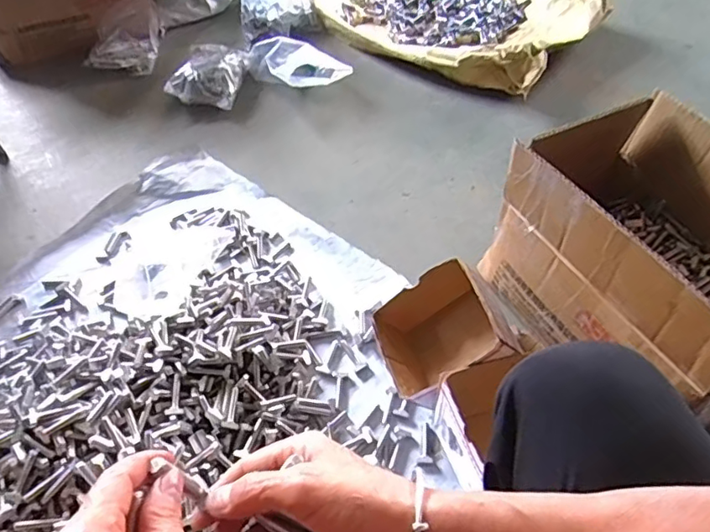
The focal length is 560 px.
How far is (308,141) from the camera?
1.110 metres

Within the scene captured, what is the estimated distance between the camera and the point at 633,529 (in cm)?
27.3

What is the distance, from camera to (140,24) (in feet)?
4.252

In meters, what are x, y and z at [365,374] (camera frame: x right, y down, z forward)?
(0.014, 0.150, 0.775)

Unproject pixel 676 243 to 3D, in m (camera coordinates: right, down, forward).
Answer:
(0.431, -0.030, 0.752)

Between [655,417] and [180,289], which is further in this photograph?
[180,289]

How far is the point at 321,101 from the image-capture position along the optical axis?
3.879 feet

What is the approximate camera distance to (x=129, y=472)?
0.269 metres

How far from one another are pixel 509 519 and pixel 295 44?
1106 millimetres

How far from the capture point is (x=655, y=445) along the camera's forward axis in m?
0.330

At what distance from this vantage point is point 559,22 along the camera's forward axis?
4.129ft

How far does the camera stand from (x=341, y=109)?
1.175 metres

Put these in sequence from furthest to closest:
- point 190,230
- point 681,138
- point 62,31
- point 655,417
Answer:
point 62,31 > point 190,230 > point 681,138 > point 655,417

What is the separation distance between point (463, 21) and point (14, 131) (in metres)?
1.018

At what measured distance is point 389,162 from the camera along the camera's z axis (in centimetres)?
107.3

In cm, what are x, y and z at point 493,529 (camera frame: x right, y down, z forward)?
(6.8, 13.1, 27.8)

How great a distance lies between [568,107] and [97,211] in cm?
92.3

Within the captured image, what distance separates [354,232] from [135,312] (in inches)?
14.41

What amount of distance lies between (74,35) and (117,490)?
1291 millimetres

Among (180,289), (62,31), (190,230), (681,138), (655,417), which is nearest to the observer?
(655,417)

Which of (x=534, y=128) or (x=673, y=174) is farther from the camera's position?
(x=534, y=128)

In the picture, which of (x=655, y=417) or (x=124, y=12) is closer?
(x=655, y=417)

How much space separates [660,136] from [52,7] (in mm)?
1228
